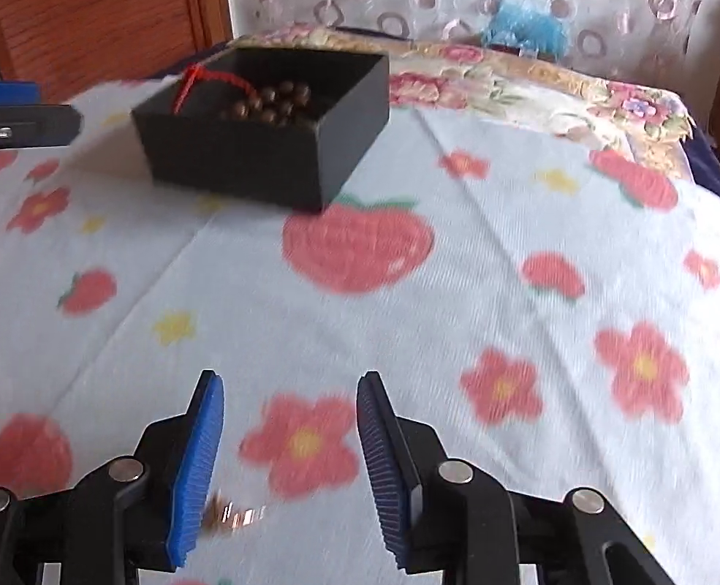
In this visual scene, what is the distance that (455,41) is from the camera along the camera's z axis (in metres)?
1.847

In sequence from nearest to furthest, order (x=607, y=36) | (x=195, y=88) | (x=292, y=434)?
(x=292, y=434) < (x=195, y=88) < (x=607, y=36)

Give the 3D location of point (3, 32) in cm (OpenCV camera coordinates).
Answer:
(-71.8, -54.6, 59.3)

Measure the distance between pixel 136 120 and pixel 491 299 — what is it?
0.745 ft

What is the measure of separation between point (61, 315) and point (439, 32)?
2.120 meters

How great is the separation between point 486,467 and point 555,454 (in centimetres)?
2.9

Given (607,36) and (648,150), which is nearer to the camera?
(648,150)

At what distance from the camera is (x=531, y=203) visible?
0.258 m

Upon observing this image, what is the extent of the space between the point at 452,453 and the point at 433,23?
2.130m

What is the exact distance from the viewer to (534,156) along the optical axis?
0.973 ft

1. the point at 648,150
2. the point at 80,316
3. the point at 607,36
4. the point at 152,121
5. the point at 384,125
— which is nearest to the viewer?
the point at 80,316

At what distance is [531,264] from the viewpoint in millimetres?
221

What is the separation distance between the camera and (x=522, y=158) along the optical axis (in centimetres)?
29.4

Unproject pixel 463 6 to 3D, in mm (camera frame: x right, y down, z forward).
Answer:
(521, -1276, 1711)

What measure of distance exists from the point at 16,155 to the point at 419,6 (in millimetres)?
1970

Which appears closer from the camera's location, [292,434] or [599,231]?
[292,434]

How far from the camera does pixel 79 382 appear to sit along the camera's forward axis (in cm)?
16.8

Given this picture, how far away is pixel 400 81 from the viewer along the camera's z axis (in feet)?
3.628

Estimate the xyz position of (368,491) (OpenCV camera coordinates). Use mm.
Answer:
(5, 68, 145)

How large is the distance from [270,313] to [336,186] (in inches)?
3.62

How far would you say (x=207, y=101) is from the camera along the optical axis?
0.969ft

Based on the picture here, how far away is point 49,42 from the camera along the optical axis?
2.381 ft

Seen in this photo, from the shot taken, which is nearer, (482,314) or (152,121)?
(482,314)
